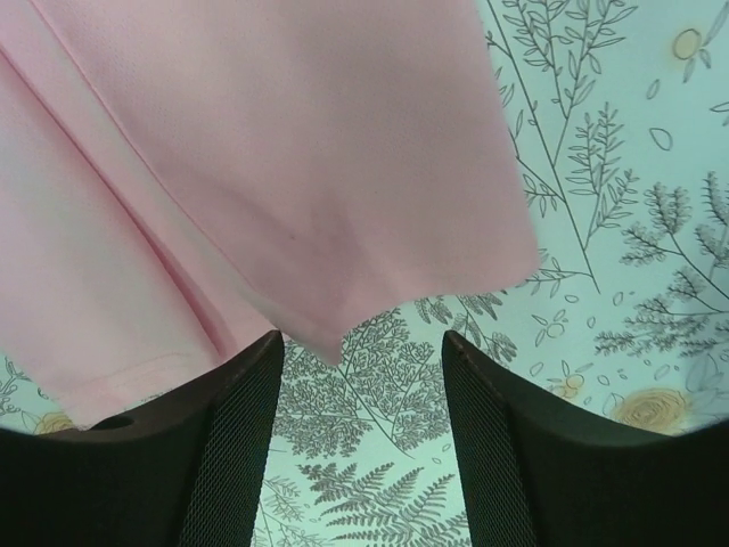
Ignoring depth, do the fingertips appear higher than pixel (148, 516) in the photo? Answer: Yes
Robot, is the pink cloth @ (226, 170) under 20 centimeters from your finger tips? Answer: Yes
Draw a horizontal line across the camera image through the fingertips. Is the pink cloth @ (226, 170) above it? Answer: Yes
